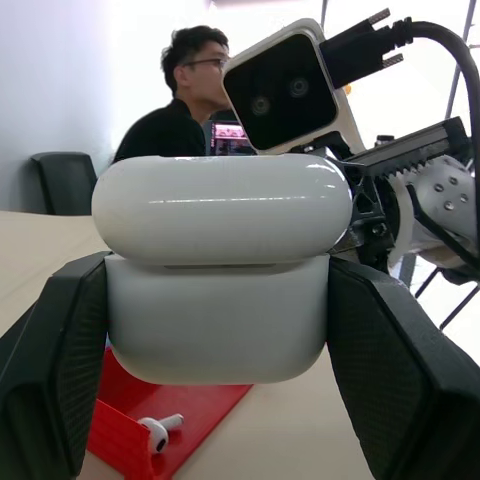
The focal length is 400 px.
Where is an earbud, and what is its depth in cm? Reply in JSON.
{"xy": [160, 427], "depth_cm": 22.5}
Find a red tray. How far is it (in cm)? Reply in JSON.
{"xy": [118, 439], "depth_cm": 20.3}
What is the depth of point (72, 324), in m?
0.07
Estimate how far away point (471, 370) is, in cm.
6.0
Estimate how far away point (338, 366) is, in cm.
8.6
